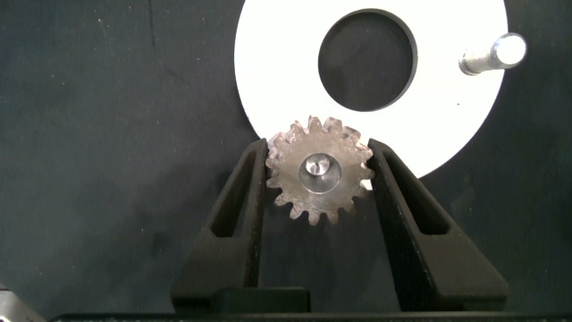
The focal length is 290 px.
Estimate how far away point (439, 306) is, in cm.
6.2
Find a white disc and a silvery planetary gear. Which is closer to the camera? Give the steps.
White disc: at (427, 123), depth ≈ 15.4 cm
Silvery planetary gear: at (318, 156), depth ≈ 11.1 cm
Compare the depths: 11.1 < 15.4
Closer: silvery planetary gear
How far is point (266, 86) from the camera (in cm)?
15.4
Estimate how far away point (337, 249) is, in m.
0.180
